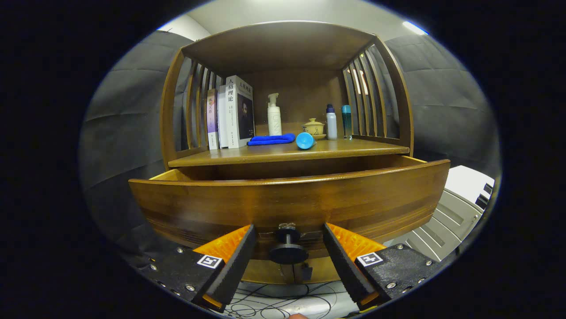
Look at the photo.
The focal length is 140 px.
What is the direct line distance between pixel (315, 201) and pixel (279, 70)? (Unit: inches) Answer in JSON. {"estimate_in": 25.5}
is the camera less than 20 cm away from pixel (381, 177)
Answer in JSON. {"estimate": true}
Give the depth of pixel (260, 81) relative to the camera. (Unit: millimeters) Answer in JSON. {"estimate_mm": 526}
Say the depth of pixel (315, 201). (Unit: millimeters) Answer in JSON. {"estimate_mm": 132}
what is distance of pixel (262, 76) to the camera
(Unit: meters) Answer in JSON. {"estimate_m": 0.520}
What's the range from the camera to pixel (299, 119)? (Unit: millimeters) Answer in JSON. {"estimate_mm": 575}
